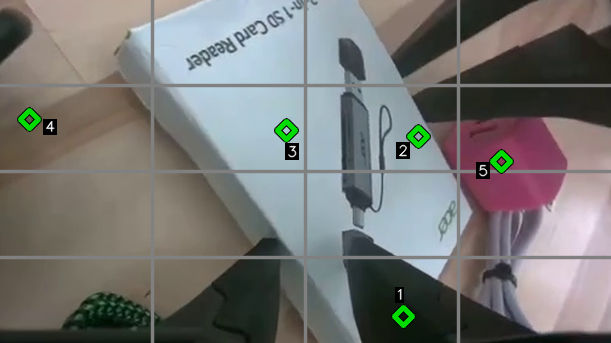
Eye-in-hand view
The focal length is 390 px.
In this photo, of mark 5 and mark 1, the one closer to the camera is mark 1.
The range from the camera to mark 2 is 14.4 cm.
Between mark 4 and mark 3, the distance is 6.4 cm.
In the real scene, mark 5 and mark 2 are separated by 4.3 cm, point to point.
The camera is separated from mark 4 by 9.0 cm.
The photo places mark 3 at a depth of 10.9 cm.
